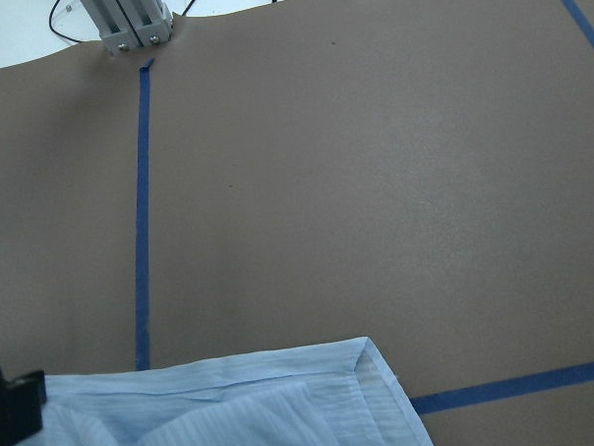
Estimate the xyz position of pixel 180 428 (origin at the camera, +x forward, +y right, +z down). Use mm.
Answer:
(280, -71, 126)

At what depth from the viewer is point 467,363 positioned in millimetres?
276

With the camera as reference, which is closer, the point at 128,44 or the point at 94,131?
the point at 94,131

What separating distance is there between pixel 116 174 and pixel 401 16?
301 mm

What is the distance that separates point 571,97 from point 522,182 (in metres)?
0.093

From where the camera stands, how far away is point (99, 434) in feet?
0.941

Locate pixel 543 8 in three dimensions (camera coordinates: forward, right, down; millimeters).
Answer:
(407, 224, -195)

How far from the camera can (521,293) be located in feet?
0.956

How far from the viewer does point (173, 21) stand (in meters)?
0.461

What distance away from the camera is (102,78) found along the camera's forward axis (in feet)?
1.485

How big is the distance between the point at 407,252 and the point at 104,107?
31.3 centimetres

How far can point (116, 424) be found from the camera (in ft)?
0.946

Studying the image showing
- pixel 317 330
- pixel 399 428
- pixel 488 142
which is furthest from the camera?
pixel 488 142

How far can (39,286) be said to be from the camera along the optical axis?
35.0 centimetres

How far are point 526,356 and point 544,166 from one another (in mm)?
143

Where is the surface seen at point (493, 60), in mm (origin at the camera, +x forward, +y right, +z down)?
(387, 169, -140)

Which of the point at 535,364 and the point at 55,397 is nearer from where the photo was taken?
the point at 535,364

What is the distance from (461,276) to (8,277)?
0.341 metres

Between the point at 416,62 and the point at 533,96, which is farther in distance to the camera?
the point at 416,62

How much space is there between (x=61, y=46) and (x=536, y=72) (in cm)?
62.9

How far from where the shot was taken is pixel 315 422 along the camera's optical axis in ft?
0.885

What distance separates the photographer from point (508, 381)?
269mm

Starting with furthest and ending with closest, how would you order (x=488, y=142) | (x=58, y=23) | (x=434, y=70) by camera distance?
(x=58, y=23), (x=434, y=70), (x=488, y=142)
